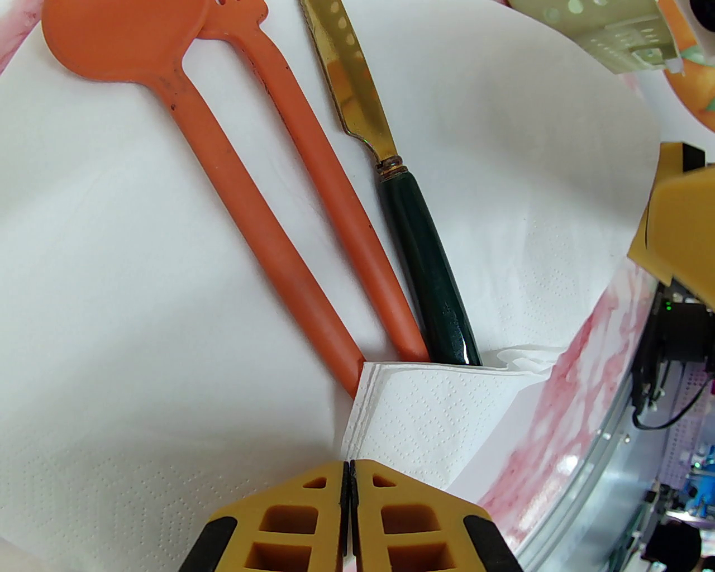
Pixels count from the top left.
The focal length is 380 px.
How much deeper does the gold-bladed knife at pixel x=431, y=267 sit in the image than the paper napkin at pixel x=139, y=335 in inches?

1 inch

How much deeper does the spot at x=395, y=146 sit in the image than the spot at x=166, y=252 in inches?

1 inch

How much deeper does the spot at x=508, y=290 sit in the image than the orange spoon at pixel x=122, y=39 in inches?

3 inches

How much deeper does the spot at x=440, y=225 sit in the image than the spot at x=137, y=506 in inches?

2 inches

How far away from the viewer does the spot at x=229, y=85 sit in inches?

3 inches

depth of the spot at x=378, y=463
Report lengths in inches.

3 inches

